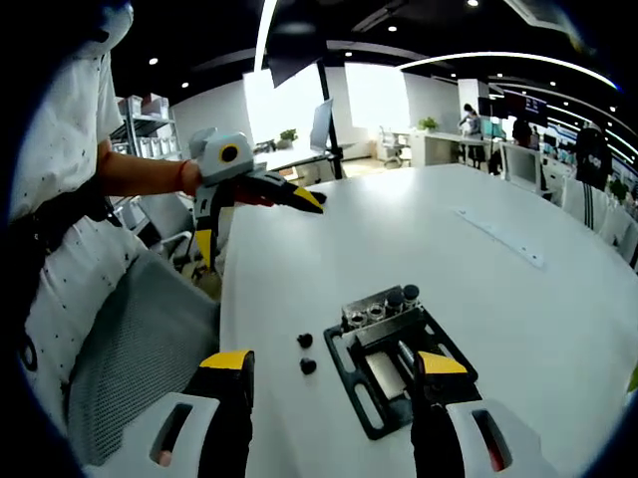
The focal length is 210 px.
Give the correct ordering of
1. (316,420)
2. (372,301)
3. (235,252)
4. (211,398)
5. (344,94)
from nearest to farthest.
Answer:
(211,398)
(316,420)
(372,301)
(235,252)
(344,94)

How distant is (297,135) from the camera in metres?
2.926

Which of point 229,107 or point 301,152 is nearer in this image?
point 301,152

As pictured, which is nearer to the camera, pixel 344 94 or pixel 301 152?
pixel 301 152

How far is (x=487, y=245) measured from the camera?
1.170 feet

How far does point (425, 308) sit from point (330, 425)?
7.75 inches

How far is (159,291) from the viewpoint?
0.234 metres

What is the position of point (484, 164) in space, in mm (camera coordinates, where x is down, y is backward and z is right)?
(-1875, -3229, 3251)

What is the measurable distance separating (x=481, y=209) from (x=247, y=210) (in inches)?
29.62

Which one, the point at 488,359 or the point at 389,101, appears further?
the point at 389,101

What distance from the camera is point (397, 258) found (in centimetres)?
36.8

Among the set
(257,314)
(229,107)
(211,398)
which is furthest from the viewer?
(229,107)

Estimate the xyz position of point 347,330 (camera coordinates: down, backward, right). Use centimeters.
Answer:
(8.9, -23.7, 2.2)

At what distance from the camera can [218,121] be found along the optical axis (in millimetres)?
3095

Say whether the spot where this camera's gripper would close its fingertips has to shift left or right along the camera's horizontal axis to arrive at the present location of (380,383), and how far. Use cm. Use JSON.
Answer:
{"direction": "right", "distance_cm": 4.6}

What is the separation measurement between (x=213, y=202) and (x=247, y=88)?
14.440ft

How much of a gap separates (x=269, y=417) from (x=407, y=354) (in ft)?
0.532

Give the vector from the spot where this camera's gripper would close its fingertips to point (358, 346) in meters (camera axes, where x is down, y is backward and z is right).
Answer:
(0.034, -0.080, 0.027)

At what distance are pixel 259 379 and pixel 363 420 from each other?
0.424 ft

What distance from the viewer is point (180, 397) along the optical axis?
0.230 ft

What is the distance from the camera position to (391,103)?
12.707ft

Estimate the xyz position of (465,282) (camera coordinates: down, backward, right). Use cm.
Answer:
(4.5, -29.2, 22.2)

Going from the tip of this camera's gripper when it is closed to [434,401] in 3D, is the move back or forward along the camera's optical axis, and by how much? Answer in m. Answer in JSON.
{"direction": "back", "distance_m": 0.043}

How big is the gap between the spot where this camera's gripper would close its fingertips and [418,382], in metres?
0.061

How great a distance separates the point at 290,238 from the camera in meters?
0.479

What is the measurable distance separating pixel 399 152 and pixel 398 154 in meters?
0.050

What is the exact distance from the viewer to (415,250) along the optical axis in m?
0.379
